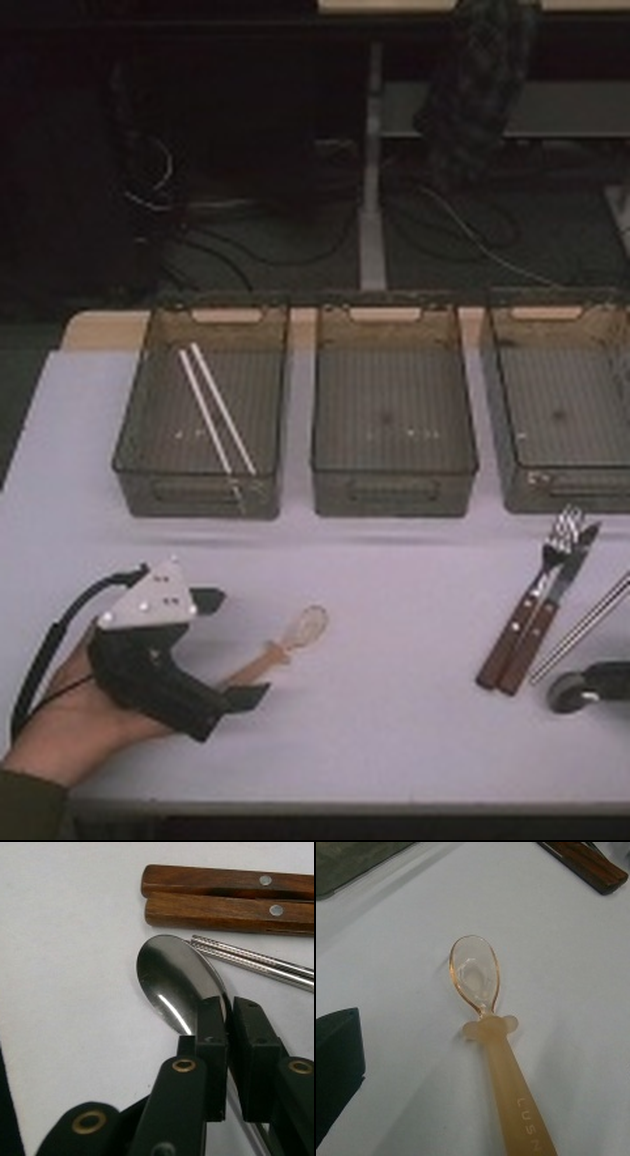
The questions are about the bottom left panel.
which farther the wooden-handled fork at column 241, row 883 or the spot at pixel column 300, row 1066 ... wooden-handled fork at column 241, row 883
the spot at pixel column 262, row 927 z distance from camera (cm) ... 12
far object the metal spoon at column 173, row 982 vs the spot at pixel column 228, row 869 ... spot at pixel column 228, row 869
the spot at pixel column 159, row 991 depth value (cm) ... 10
